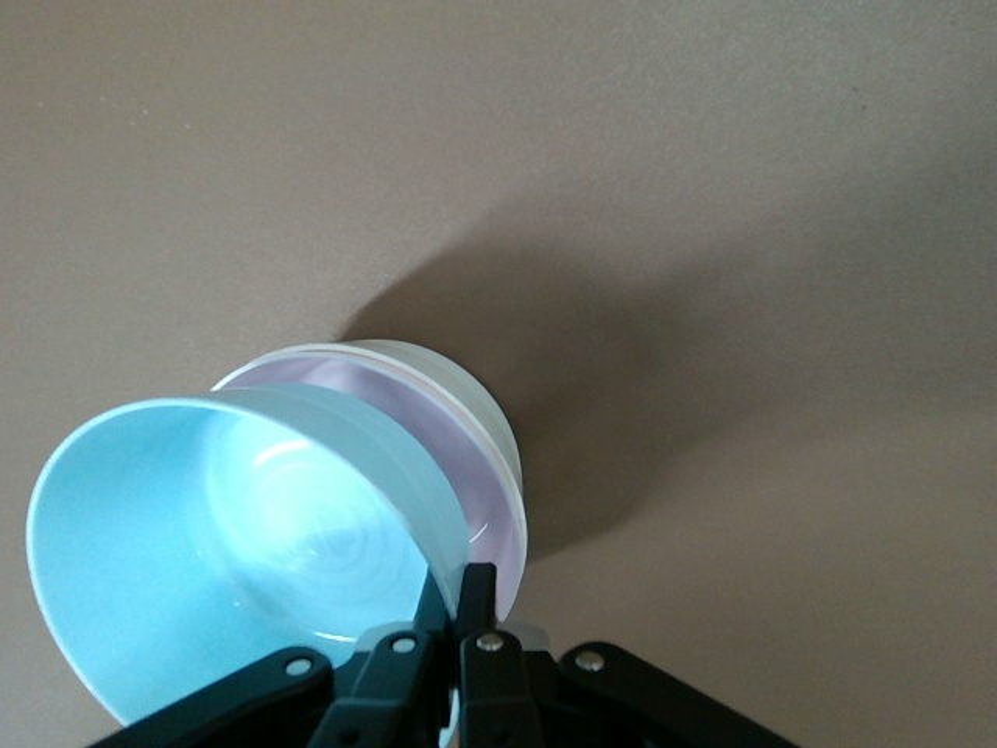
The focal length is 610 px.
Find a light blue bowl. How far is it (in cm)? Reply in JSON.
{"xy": [212, 530], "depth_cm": 20.2}
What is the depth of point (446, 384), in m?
0.196
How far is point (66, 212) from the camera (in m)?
0.234
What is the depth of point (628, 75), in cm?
17.9
